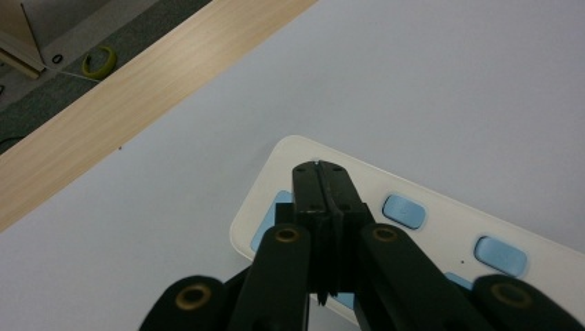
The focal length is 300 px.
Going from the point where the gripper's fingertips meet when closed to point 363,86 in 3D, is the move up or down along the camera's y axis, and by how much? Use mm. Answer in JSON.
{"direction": "up", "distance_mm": 60}

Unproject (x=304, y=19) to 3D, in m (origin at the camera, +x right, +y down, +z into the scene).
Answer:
(0.010, -0.115, 0.235)

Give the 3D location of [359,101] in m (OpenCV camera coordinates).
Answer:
(0.046, -0.043, 0.200)

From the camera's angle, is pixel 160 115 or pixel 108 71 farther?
pixel 108 71

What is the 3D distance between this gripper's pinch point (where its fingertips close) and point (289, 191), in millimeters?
47

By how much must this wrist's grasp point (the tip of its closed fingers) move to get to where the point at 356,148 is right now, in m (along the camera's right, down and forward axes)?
(0.031, -0.017, 0.076)

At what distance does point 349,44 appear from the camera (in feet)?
0.713

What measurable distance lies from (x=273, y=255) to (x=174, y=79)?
0.827 ft

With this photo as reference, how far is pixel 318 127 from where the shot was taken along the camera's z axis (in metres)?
0.200

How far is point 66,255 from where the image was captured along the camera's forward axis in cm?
20.8

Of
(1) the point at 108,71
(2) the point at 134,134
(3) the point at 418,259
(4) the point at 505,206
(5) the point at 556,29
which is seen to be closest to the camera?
(3) the point at 418,259

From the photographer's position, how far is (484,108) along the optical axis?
0.591 feet

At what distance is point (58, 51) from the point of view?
1385 mm

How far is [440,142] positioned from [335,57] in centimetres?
9.4

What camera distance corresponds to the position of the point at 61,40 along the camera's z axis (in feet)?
4.630

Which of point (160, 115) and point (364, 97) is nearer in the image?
point (364, 97)

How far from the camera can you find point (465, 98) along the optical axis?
18.5 centimetres

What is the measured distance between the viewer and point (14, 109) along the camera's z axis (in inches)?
51.61

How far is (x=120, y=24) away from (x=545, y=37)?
161.1cm

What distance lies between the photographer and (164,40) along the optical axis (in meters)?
0.292

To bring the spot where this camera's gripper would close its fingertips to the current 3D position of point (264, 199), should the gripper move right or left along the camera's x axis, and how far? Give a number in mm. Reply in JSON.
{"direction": "left", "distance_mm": 25}

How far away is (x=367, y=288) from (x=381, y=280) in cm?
1.2

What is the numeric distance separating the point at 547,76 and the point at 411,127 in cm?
8.5

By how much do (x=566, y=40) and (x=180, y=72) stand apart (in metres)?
0.288

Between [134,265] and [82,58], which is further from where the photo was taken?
[82,58]

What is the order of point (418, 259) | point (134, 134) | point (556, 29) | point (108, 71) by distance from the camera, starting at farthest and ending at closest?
point (108, 71), point (134, 134), point (556, 29), point (418, 259)

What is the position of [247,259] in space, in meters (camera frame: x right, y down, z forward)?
(-0.026, 0.057, 0.180)
